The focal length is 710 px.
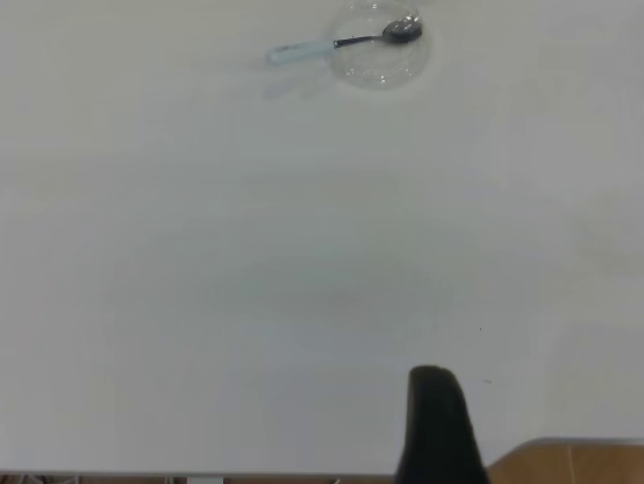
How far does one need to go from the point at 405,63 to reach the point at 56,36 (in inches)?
11.35

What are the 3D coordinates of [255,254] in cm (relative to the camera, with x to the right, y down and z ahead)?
(-4.8, 0.9, 50.7)

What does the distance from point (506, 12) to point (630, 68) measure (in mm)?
111

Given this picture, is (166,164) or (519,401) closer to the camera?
(519,401)

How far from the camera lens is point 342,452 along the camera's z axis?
17.50 inches

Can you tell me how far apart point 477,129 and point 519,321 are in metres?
0.159

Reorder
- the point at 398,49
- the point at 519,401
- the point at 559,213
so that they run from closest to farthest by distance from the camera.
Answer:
the point at 519,401, the point at 559,213, the point at 398,49

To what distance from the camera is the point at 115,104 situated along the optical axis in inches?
22.31

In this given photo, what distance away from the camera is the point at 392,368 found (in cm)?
46.8

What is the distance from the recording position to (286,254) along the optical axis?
50.7 centimetres

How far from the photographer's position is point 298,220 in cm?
52.0

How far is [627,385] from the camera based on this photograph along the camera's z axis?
18.21 inches

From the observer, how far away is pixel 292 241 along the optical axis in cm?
51.2

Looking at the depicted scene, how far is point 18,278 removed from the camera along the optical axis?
499mm

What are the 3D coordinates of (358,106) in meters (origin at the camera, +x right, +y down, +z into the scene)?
(0.029, -0.107, 0.566)

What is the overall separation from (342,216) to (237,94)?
0.138 metres

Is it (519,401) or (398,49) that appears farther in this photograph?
(398,49)

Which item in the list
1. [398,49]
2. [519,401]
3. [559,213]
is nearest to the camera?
[519,401]

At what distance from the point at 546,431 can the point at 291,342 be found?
0.566ft

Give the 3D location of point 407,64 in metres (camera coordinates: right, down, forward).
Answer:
(0.070, -0.145, 0.584)

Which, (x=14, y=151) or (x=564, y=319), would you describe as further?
(x=14, y=151)

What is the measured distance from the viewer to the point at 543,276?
0.498 m

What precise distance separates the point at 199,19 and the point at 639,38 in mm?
366
